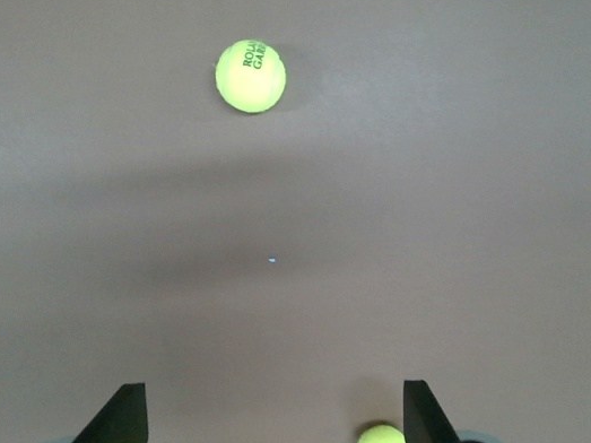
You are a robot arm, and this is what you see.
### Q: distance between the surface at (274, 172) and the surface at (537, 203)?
Approx. 30.0 cm

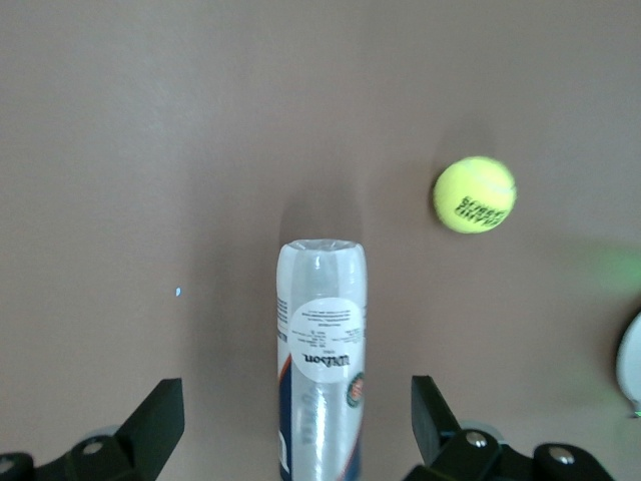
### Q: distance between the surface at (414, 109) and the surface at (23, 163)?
Approx. 32.3 cm

